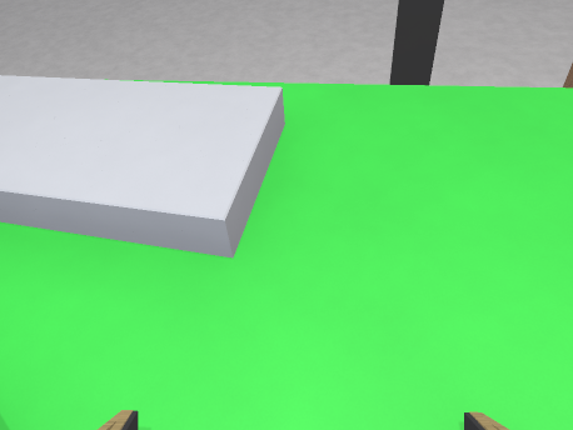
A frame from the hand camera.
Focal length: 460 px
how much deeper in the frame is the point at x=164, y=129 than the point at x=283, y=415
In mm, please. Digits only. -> 82
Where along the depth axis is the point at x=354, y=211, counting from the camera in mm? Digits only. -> 232
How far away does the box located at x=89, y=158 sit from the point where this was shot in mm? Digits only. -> 233
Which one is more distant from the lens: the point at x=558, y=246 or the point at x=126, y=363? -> point at x=558, y=246
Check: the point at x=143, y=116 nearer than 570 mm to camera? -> Yes
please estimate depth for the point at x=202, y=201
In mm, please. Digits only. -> 204
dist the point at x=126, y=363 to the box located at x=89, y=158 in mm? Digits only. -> 111
